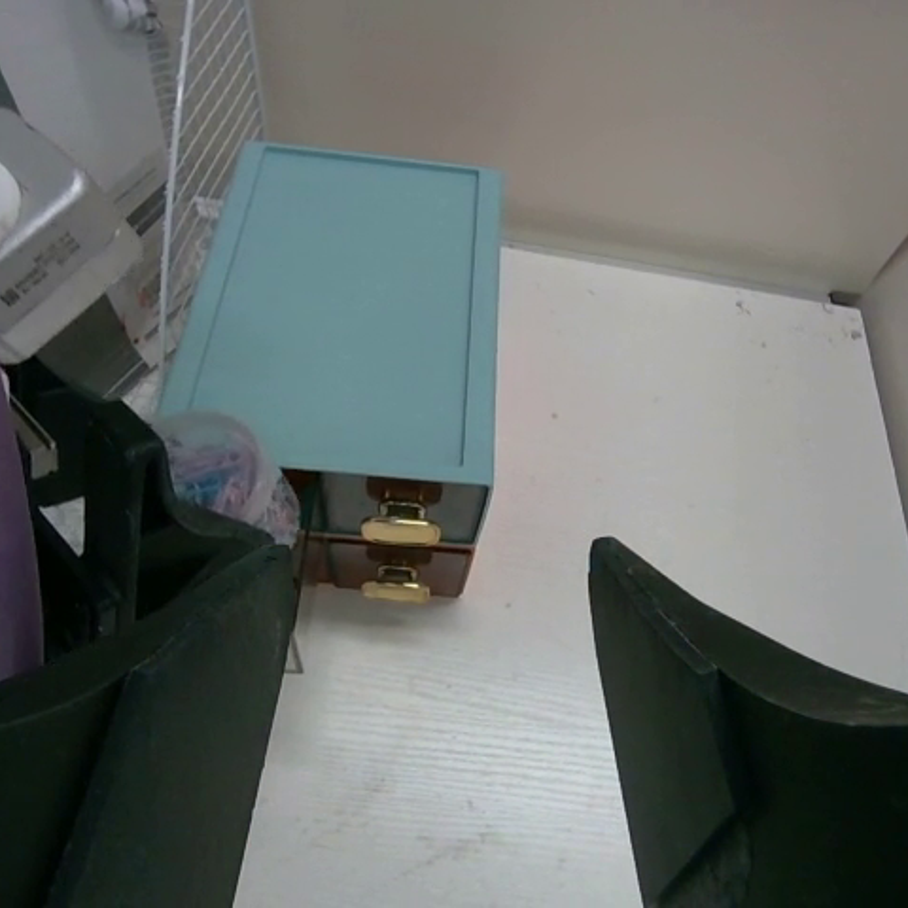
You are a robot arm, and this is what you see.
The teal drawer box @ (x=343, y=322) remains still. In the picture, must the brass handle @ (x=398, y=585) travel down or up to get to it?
up
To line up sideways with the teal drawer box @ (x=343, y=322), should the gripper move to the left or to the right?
left
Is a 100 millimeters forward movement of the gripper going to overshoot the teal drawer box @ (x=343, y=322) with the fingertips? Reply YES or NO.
NO
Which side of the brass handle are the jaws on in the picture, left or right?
right
